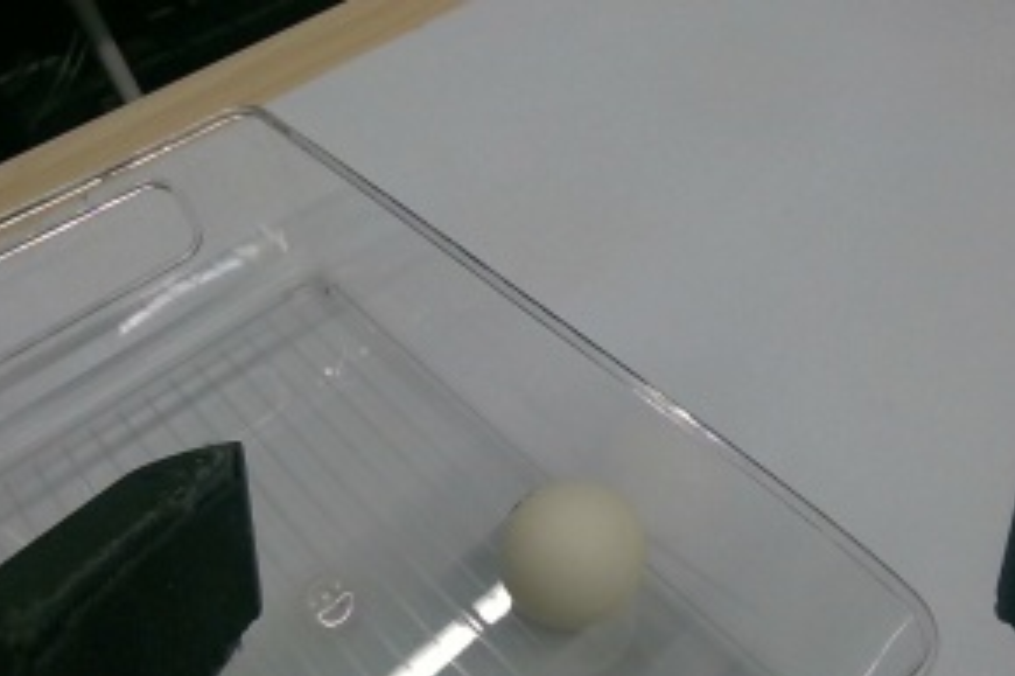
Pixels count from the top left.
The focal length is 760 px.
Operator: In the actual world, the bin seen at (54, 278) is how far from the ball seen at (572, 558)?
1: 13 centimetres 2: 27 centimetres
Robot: 2: 27 centimetres
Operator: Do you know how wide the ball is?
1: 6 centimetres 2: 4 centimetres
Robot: 2: 4 centimetres
